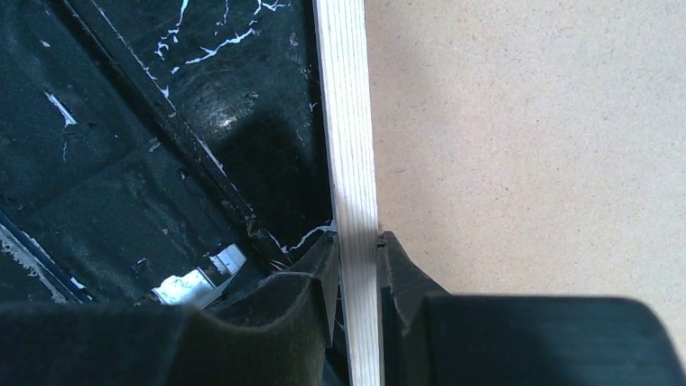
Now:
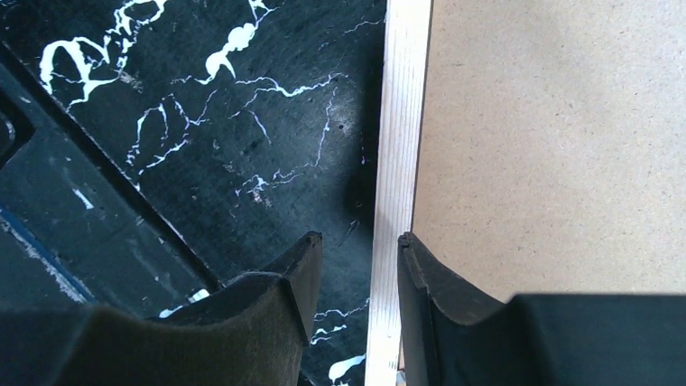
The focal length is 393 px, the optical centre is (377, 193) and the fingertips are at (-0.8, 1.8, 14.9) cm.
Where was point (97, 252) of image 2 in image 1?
[71, 193]
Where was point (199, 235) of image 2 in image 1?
[245, 165]
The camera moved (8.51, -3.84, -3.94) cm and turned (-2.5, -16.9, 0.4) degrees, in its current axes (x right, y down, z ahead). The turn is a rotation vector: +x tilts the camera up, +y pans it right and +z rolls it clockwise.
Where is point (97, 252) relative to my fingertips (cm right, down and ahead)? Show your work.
Same point in image 1: (71, 193)
Lens distortion: small
Without the rotation = (71, 193) rotated by (2.5, 16.9, -0.4) degrees = (226, 178)
Shift in x = 226 - 97 = 129 px
Pixels from centre = 226 - 377 = -151 px
Depth = (focal length * move right - pixels from centre * move ahead) / shift = (393 * 8.51 - (-151) * (-3.94)) / 129 = (3344.43 - 594.94) / 129 = 2749.49 / 129 = 21.3 cm
Right of the camera ≈ -15.4 cm
Down from the camera ≈ 3.2 cm
Offset = (right, down, depth) - fingertips = (-15.4, 3.2, 21.3) - (-0.8, 1.8, 14.9) = (-14.6, 1.4, 6.4) cm
Is that point where the fingertips would close? no
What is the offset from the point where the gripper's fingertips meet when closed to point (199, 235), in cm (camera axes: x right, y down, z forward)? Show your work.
Same point in image 1: (245, 165)
Lens distortion: small
Without the rotation = (245, 165) rotated by (2.5, 16.9, -0.4) degrees = (365, 150)
Shift in x = 365 - 199 = 166 px
Pixels from centre = 365 - 377 = -12 px
Depth = (focal length * move right - pixels from centre * move ahead) / shift = (393 * 8.51 - (-12) * (-3.94)) / 166 = (3344.43 - 47.28) / 166 = 3297.15 / 166 = 19.9 cm
Right of the camera = (x - centre x) * depth / focal length = (199 - 377) * 19.9 / 393 = -9.0 cm
Down from the camera = (y - centre y) * depth / focal length = (235 - 193) * 19.9 / 393 = 2.1 cm
Offset = (right, down, depth) - fingertips = (-9.0, 2.1, 19.9) - (-0.8, 1.8, 14.9) = (-8.2, 0.3, 5.0) cm
Is that point where the fingertips would close? no
